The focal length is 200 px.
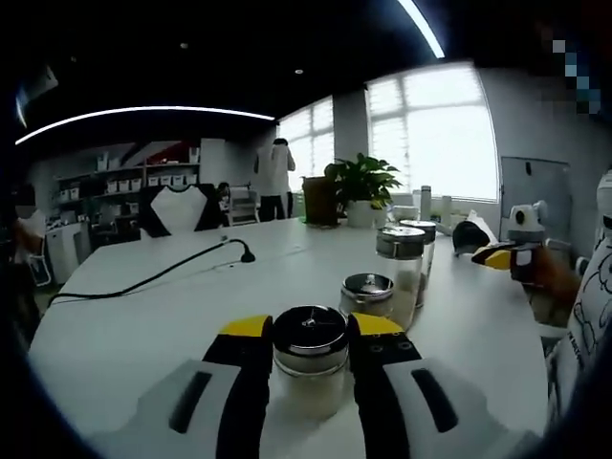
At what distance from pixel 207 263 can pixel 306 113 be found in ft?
12.77

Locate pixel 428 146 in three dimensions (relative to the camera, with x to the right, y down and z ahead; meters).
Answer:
(1.440, -0.989, 2.033)

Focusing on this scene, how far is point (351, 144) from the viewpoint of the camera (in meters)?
2.85

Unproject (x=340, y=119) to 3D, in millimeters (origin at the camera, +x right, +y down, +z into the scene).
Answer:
(470, -1757, 2917)

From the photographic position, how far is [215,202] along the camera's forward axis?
1.02 metres

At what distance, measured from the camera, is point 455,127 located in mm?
1710

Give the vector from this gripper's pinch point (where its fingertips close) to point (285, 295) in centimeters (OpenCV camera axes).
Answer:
(-4.1, 6.2, 19.3)

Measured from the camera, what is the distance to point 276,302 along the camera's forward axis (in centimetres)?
29.3

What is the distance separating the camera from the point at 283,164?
8.745ft

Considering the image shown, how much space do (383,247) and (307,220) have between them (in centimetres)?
93.6

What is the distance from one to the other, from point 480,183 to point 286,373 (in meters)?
2.51

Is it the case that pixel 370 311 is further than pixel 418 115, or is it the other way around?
pixel 418 115

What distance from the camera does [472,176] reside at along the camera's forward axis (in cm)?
168.3

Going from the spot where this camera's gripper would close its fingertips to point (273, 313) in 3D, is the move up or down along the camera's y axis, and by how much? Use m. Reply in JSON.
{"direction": "down", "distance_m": 0.072}

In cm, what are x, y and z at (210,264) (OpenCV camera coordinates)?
(-25.3, 9.3, 45.1)

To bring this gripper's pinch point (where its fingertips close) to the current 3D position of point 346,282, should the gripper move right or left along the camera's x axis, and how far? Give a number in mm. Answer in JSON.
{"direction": "right", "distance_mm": 32}

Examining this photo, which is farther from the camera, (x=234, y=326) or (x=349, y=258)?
(x=349, y=258)

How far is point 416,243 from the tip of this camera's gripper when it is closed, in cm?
12.7

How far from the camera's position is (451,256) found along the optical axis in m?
0.46

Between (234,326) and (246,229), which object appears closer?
(234,326)

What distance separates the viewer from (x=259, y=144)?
4.71 m

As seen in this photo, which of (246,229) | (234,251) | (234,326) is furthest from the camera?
(246,229)

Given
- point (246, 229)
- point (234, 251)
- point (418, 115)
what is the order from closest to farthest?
point (234, 251)
point (246, 229)
point (418, 115)

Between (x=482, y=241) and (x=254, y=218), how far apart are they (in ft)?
9.88

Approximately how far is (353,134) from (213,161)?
3.71 m

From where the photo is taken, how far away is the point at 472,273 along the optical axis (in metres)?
0.34

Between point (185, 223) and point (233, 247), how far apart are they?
0.49 metres
